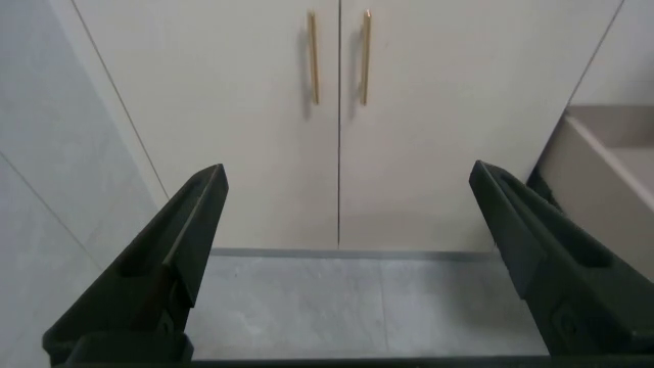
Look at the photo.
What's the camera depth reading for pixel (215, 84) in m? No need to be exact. In this image, the depth of pixel (215, 84) is roughly 0.57 m.
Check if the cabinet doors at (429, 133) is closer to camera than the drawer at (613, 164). No
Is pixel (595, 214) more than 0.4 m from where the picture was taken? Yes
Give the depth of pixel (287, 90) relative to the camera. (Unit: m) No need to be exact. From the viewpoint of this photo, pixel (287, 90) is 0.58 m away.
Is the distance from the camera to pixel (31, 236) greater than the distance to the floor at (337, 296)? No
